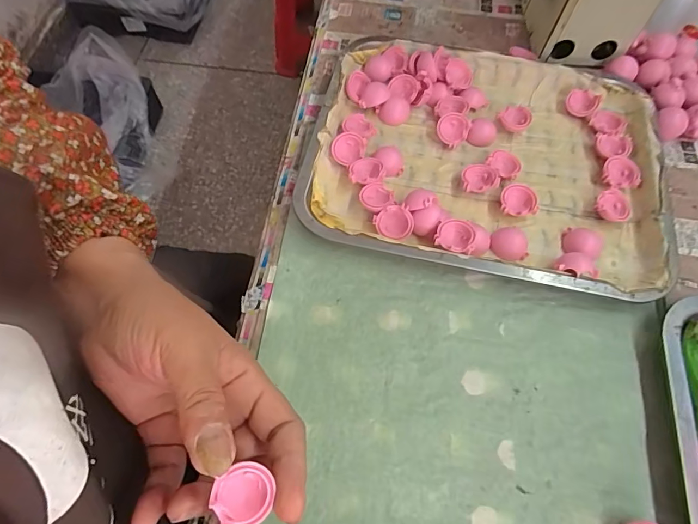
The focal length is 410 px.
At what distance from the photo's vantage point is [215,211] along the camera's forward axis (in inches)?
48.81

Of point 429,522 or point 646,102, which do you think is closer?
point 429,522

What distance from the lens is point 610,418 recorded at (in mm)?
283

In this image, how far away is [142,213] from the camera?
0.299m

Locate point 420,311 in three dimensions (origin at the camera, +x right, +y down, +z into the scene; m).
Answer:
(0.054, 0.037, 0.313)

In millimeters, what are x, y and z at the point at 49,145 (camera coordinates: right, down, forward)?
(-184, -72, 255)

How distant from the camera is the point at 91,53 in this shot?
125.1 cm

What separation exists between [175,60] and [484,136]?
1.518m

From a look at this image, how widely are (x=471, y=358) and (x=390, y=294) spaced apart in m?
0.075

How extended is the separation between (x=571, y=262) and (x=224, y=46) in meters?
1.643

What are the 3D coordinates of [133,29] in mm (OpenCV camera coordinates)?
(-794, -856, 1524)

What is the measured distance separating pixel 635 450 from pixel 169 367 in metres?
0.295

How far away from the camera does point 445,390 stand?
29.1cm

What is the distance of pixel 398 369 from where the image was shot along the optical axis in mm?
296

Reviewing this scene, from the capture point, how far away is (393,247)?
0.315 metres

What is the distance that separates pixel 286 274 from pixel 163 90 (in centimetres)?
145.9

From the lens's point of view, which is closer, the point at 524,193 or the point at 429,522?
the point at 429,522

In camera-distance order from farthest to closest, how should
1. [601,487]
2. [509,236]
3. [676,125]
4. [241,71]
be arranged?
[241,71], [676,125], [509,236], [601,487]

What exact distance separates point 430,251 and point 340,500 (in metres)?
0.179

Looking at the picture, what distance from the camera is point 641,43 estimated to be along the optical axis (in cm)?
41.2

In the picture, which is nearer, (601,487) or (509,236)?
(601,487)

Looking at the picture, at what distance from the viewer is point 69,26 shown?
1.479 metres

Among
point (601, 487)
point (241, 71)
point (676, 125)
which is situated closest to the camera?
point (601, 487)
